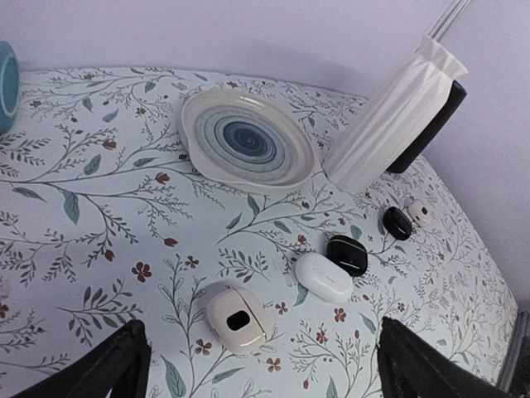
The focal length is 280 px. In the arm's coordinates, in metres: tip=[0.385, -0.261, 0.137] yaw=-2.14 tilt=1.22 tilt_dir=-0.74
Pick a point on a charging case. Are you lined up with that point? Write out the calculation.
Charging case: pixel (325, 279)
Spot straight below the gripper: (191, 369)
Error right in the image ≈ 0.113 m
Error up in the image ≈ 0.090 m
Image right, in the arm's axes = (cos(yaw), sin(yaw)) = (cos(-2.14), sin(-2.14)) = (-0.539, -0.842)
Image up, in the arm's axes = (-sin(yaw), cos(yaw)) = (0.842, -0.539)
Move = error right × image right + error up × image up = 0.113 × (-0.539, -0.842) + 0.090 × (0.842, -0.539) = (0.015, -0.144) m
Target = tip + move = (0.385, -0.261) + (0.015, -0.144) = (0.400, -0.405) m
Distance to move = √(0.015² + (-0.144)²) = 0.145 m
Lined up (within 0.02 m)? 0.145 ≥ 0.02, so no
